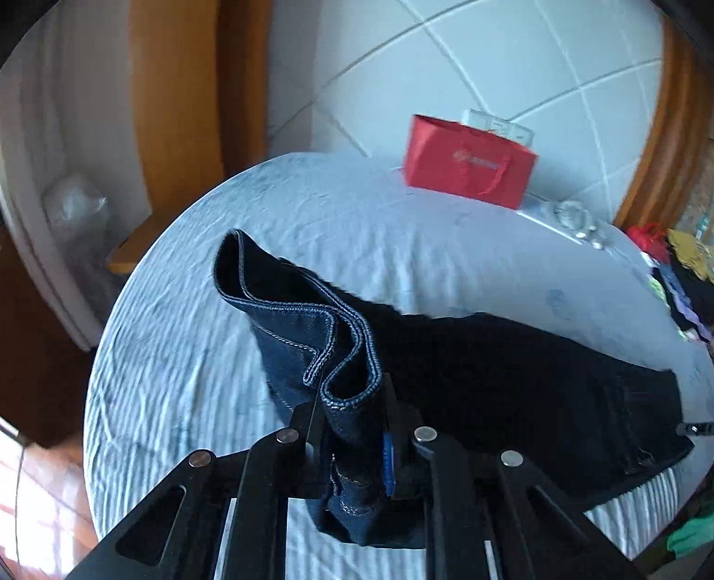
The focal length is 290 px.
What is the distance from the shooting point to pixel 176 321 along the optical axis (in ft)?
0.86

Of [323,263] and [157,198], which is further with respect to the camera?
[157,198]

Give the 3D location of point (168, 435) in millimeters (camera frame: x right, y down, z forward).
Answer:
(-158, 119, 178)

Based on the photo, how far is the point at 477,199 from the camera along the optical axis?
1.802 ft

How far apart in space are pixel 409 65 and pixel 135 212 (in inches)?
42.16

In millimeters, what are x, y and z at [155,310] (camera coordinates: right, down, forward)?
(-229, 20, 267)

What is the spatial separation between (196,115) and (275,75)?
253 mm

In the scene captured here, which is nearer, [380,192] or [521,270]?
[521,270]

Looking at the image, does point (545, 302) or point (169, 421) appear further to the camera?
point (545, 302)

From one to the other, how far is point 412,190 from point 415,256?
0.22 meters

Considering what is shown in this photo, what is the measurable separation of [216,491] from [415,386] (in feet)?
0.60

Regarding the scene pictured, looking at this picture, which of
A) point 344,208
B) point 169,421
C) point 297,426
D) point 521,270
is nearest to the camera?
point 297,426

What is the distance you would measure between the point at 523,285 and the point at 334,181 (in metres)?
0.39

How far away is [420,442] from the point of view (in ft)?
0.23

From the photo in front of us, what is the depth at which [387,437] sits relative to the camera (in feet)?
0.25

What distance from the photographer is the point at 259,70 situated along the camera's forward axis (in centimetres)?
54.2

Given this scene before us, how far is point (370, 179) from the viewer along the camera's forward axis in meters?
0.56

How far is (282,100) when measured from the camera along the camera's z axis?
2.267ft

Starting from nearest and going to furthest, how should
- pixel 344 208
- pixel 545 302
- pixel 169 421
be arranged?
pixel 169 421, pixel 545 302, pixel 344 208

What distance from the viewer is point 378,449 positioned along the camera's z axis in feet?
0.29

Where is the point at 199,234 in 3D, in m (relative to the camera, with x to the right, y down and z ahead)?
(-0.233, -0.085, 0.374)

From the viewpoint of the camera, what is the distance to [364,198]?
488 mm

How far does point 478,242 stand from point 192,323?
1.366 feet
